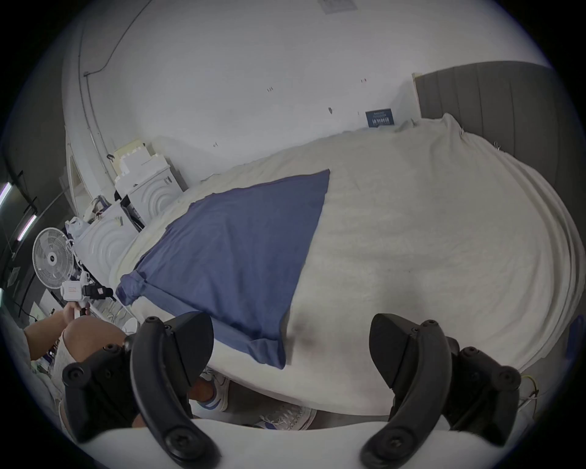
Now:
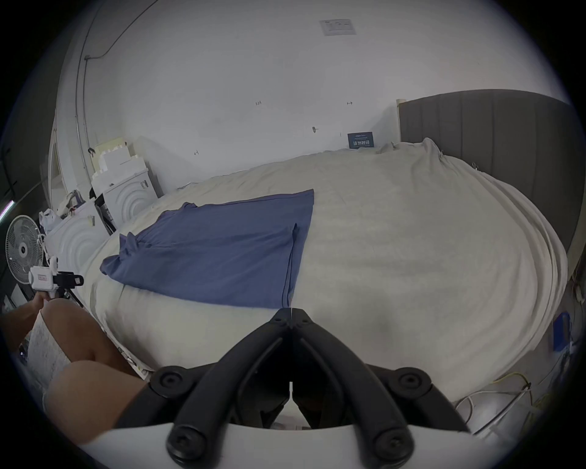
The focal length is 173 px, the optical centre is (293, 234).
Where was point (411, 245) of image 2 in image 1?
[424, 237]
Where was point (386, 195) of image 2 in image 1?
[402, 179]
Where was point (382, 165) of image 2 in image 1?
[401, 145]
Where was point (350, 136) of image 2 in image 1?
[368, 114]
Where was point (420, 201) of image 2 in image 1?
[438, 185]
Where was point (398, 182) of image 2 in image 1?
[416, 164]
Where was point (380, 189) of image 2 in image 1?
[397, 172]
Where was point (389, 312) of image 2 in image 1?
[390, 310]
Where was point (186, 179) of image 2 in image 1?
[208, 171]
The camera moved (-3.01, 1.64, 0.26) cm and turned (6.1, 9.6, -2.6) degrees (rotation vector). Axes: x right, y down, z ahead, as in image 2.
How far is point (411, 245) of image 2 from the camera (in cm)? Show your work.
Same point in image 1: (424, 237)
Lens distortion: too large to triangulate
Depth by eye ≈ 21.3 cm
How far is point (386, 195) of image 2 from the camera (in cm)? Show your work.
Same point in image 1: (402, 179)
Lens distortion: too large to triangulate
Depth by eye ≈ 34.7 cm
